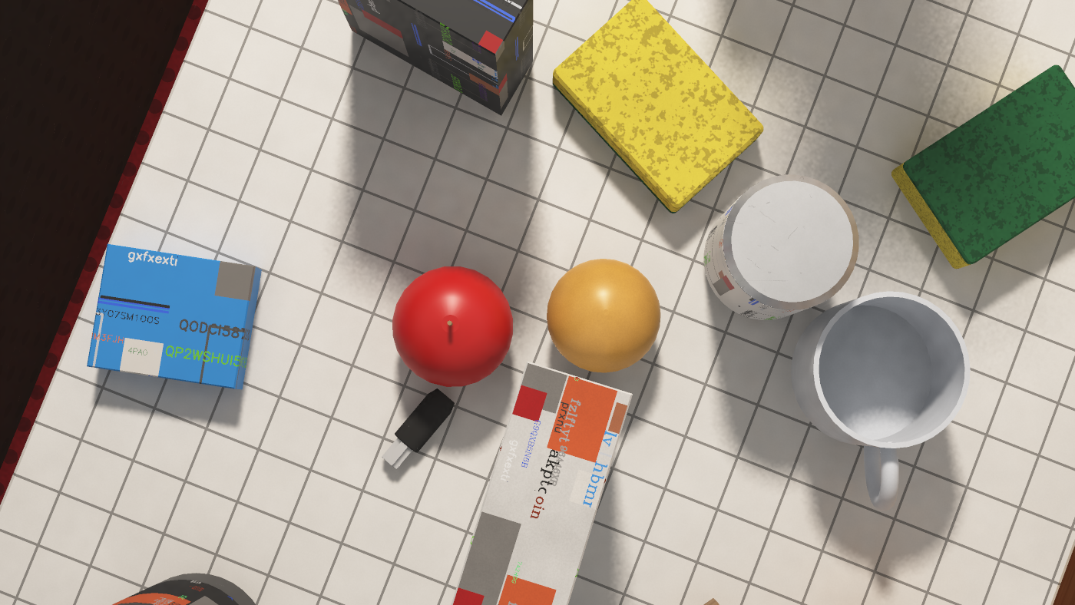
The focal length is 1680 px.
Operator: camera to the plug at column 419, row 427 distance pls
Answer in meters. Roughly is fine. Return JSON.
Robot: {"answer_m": 1.00}
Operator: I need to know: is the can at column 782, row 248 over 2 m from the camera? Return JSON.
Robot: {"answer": false}
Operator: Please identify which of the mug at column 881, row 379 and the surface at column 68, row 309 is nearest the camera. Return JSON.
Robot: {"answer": "mug at column 881, row 379"}
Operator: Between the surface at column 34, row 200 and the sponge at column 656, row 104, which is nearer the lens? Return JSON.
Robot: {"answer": "sponge at column 656, row 104"}
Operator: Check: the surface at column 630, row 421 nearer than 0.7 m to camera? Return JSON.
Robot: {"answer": false}
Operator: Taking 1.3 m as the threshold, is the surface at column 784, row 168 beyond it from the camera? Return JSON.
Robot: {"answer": false}
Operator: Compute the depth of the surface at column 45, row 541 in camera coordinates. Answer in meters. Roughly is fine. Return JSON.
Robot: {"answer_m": 1.01}
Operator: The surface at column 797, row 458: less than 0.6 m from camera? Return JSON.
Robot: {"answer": false}
